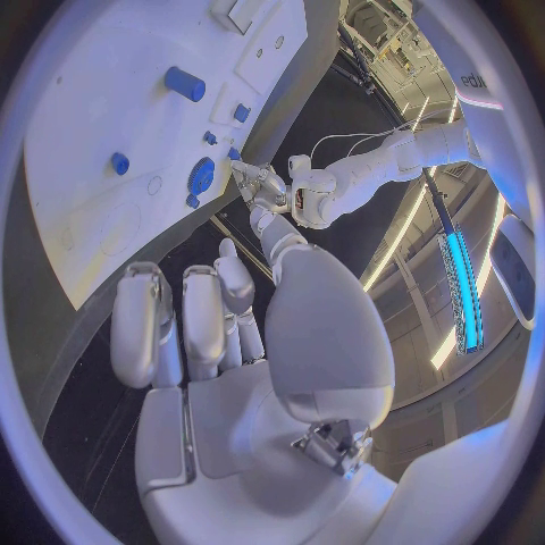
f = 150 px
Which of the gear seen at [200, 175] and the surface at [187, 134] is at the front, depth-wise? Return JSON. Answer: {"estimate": "surface at [187, 134]"}
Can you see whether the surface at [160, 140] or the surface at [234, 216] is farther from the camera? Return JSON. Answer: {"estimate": "surface at [234, 216]"}
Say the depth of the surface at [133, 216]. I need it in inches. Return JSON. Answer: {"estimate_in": 5.8}
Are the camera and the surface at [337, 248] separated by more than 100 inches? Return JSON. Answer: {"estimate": false}
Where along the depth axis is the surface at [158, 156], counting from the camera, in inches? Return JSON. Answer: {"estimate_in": 5.0}
